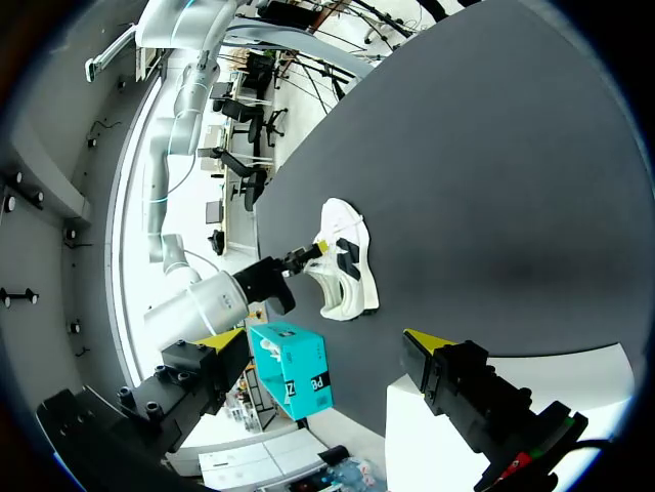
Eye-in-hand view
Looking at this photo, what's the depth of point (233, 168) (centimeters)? around 240.1 cm
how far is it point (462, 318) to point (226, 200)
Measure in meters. around 3.186 m
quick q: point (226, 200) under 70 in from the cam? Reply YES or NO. NO
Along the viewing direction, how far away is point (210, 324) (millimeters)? around 286 mm
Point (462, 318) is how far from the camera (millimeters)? around 300 mm
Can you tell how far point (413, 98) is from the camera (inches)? around 13.3 in
